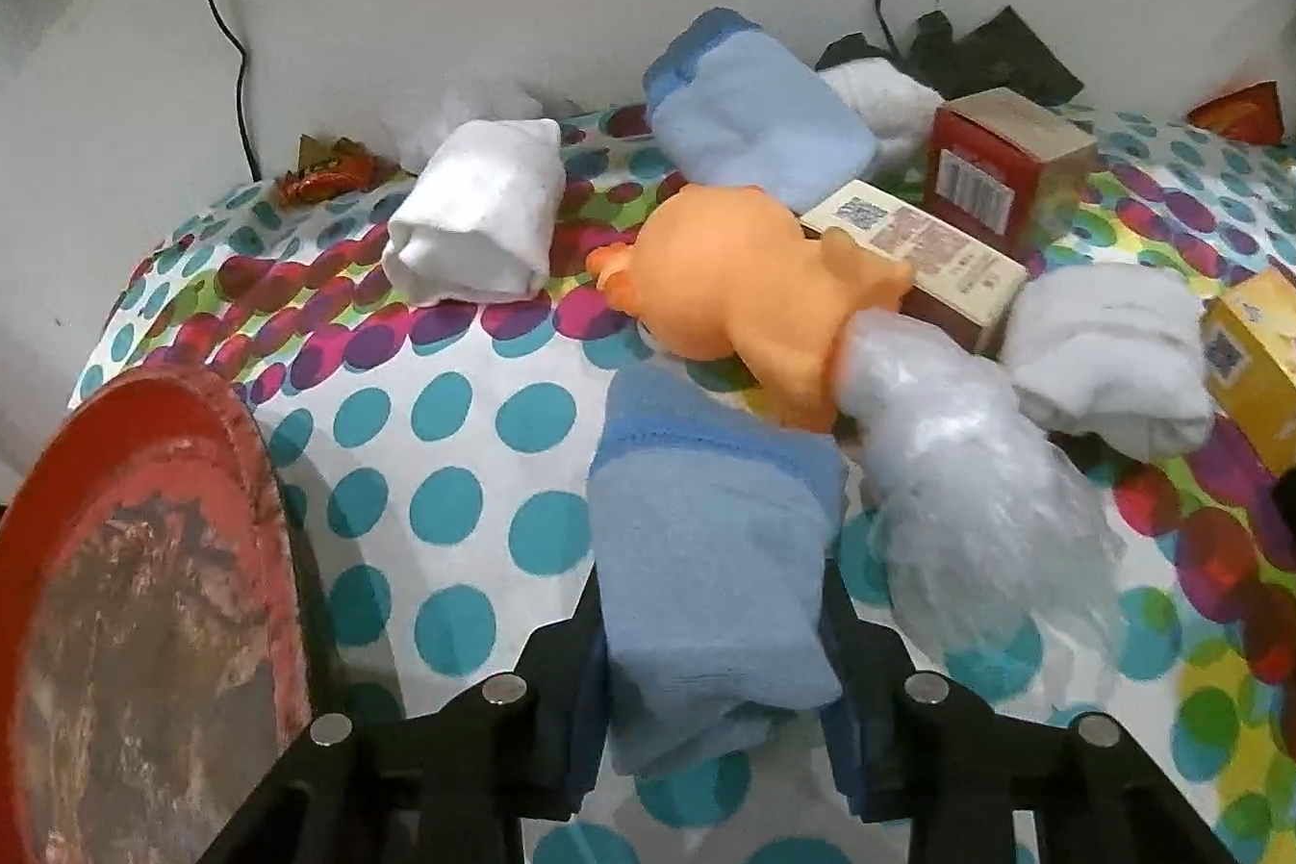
From the image, the width of the light blue sock at column 715, row 512 is estimated at 4 cm.
In this image, the depth of the light blue sock at column 715, row 512 is roughly 10 cm.
